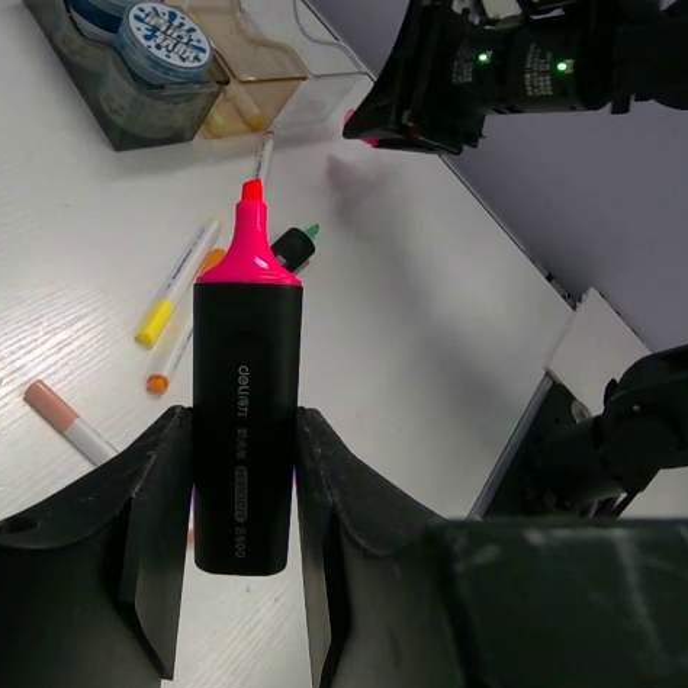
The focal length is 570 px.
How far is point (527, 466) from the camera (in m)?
0.47
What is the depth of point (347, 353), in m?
0.44
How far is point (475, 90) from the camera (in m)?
0.39
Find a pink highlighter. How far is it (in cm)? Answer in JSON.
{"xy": [248, 298], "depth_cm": 14.0}
